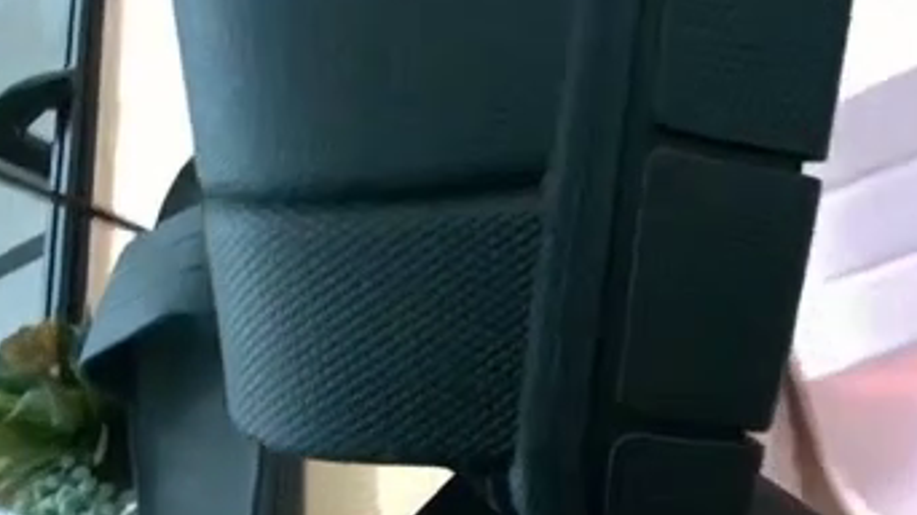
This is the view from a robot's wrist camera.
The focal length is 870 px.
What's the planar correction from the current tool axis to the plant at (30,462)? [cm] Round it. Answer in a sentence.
In the end effector's frame, pointing the fingers straight at the plant at (30,462) calls for a shift of 25 centimeters to the left and 16 centimeters down.

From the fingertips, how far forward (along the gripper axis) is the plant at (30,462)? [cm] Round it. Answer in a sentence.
The forward offset of the plant at (30,462) from the gripper's fingertips along the gripper's pointing direction is 27 centimeters.

